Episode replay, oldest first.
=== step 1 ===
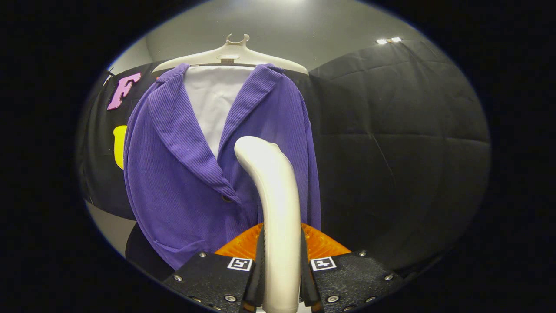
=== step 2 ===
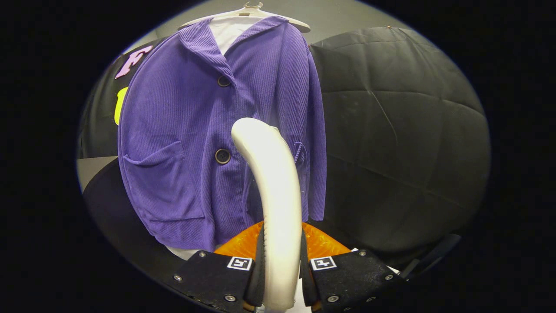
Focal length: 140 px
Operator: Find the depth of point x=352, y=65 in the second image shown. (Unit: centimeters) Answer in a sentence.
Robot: The distance from the camera to point x=352, y=65 in the second image shown is 46.1 cm.
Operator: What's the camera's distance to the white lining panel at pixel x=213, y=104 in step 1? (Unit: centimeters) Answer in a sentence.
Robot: The white lining panel at pixel x=213, y=104 in step 1 appears at a camera distance of 19.1 cm.
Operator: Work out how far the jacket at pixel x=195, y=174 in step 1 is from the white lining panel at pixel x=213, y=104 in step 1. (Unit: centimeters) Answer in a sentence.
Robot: The segment joining the jacket at pixel x=195, y=174 in step 1 and the white lining panel at pixel x=213, y=104 in step 1 has a length of 12.7 cm.
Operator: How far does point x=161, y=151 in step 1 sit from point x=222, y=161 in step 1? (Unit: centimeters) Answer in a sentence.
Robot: A straight line from point x=222, y=161 in step 1 to point x=161, y=151 in step 1 would be 9.9 cm long.
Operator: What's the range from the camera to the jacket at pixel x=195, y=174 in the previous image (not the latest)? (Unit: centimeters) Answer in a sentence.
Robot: The jacket at pixel x=195, y=174 in the previous image (not the latest) has a depth from the camera of 15.6 cm.
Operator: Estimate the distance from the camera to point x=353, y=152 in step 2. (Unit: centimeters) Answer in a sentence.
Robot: The range from the camera to point x=353, y=152 in step 2 is 56.0 cm.
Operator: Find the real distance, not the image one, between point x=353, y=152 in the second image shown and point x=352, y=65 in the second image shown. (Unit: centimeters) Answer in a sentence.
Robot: Point x=353, y=152 in the second image shown and point x=352, y=65 in the second image shown sit about 48.7 cm from each other.
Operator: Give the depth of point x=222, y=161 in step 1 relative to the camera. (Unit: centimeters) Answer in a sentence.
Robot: The camera is separated from point x=222, y=161 in step 1 by 18.7 cm.
